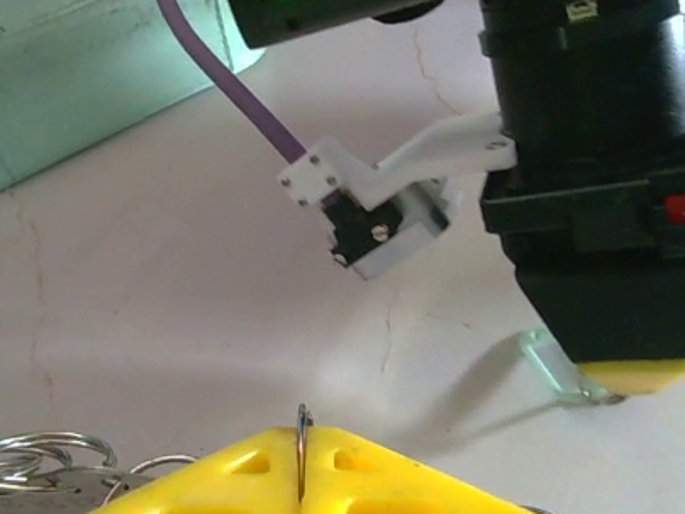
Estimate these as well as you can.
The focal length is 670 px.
(1) what is distance between the surface at 511,167 and the surface at 277,38
Solution: 80 mm
(2) What's the distance from my viewpoint to the surface at 277,38?
Solution: 180 mm
(3) is the surface at 506,19 closer than 400 mm to the camera
Write 1 for yes and 0 for no.
Solution: 1
(4) Depth reading at the surface at 631,433?
Solution: 268 mm
(5) Please compare the surface at 245,324 and the surface at 572,148 and say which is nearer to the camera.
Solution: the surface at 572,148
(6) What's the spatial distance between the surface at 245,324 and the surface at 631,433?
Solution: 165 mm
(7) the camera and the surface at 511,167 more than 400 mm apart? Write 1 for yes and 0 for no.
Solution: 0
